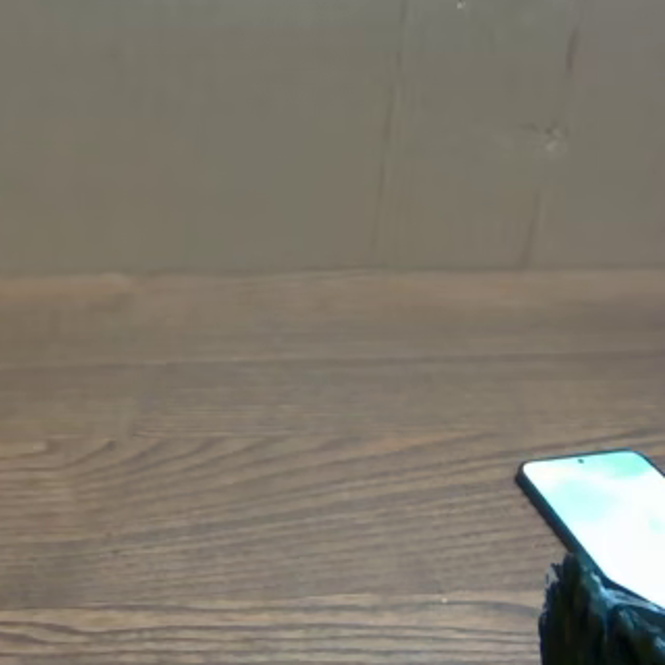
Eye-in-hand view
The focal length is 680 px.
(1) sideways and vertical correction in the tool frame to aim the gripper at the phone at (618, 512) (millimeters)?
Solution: You'd move 193 mm right and 144 mm down.
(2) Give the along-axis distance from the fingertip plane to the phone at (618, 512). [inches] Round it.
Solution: It's 8 in.
